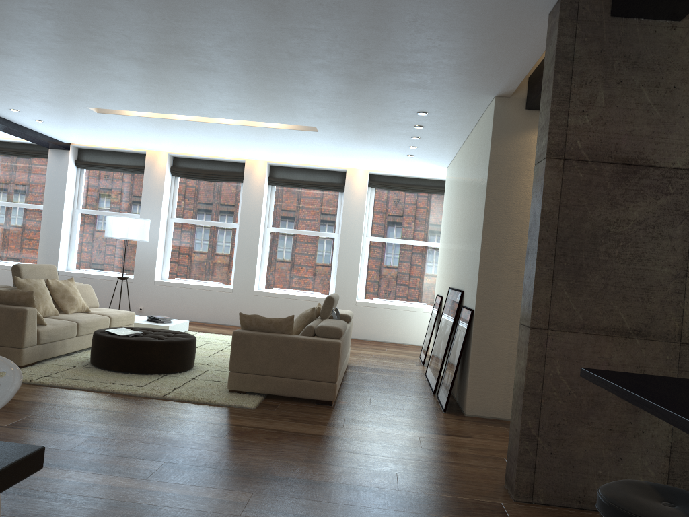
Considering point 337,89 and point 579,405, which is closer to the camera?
point 579,405

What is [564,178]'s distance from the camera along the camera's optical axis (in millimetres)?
3516

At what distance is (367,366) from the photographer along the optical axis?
779cm

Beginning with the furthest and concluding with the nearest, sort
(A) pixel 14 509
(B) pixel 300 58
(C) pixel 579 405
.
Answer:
1. (B) pixel 300 58
2. (C) pixel 579 405
3. (A) pixel 14 509

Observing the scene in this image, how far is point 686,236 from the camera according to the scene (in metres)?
3.47

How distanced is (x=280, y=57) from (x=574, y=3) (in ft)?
8.14

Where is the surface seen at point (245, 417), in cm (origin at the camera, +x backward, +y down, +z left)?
(-476, 127, 79)

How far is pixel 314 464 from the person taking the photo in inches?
150

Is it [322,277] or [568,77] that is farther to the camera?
[322,277]

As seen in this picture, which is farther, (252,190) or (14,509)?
(252,190)

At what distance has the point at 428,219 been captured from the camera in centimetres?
1094

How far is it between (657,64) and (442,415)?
3.38 m

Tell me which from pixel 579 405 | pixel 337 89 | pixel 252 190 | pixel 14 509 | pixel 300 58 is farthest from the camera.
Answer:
pixel 252 190

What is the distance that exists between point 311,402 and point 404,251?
5.80 meters

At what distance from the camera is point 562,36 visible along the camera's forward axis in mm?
3531

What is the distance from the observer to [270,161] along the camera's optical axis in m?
10.8

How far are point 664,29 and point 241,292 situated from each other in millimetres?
8380

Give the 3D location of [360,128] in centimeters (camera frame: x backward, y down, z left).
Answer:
(-741, -162, -20)

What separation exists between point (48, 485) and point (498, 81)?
445 centimetres

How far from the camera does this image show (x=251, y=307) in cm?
1073

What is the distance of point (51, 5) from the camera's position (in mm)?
4443

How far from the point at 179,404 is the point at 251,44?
3.01 metres

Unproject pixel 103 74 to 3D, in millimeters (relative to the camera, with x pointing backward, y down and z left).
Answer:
(-6141, -1894, 2476)
